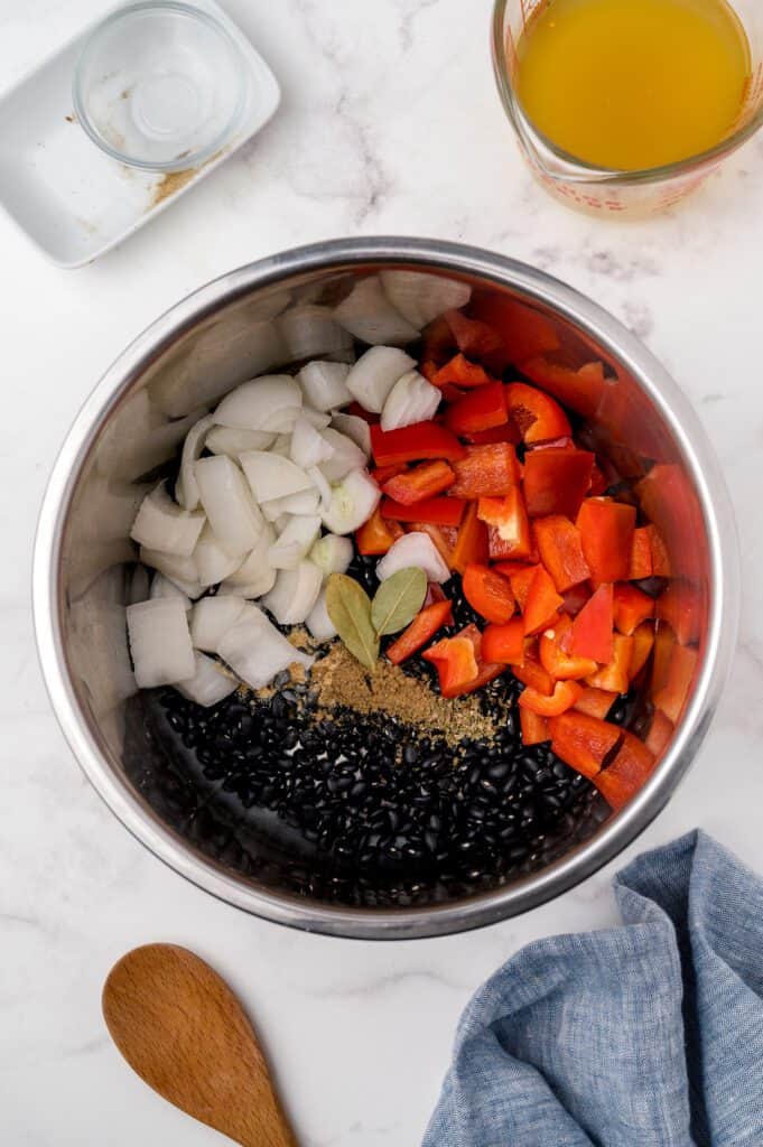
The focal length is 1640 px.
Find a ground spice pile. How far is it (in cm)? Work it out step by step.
Position in the image: (394, 697)
Endpoints: (313, 669), (493, 730)
Size in the image = √((493 − 313)² + (730 − 669)²) = 190 px
True size ≈ 7.3 cm
Distance = focal length × true size / size in the image = 1640 × 7.3 / 190 = 63.0 cm
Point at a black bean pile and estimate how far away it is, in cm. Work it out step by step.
Position in the image: (359, 793)
Endpoints: (128, 765), (599, 820)
Size in the image = √((599 − 128)² + (820 − 765)²) = 474 px
True size ≈ 18.0 cm
Distance = focal length × true size / size in the image = 1640 × 18.0 / 474 = 62.3 cm
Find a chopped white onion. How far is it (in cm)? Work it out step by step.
Position in the image: (229, 504)
Endpoints: (210, 458), (248, 552)
Size in the image = √((248 − 210)² + (552 − 458)²) = 101 px
True size ≈ 3.8 cm
Distance = focal length × true size / size in the image = 1640 × 3.8 / 101 = 61.7 cm
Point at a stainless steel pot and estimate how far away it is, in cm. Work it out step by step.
Position in the image: (252, 347)
Endpoints: (35, 560), (728, 520)
Size in the image = √((728 − 35)² + (560 − 520)²) = 694 px
True size ≈ 23.5 cm
Distance = focal length × true size / size in the image = 1640 × 23.5 / 694 = 55.5 cm
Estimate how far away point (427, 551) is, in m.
0.62
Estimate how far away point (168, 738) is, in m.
0.63
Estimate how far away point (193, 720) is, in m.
0.62
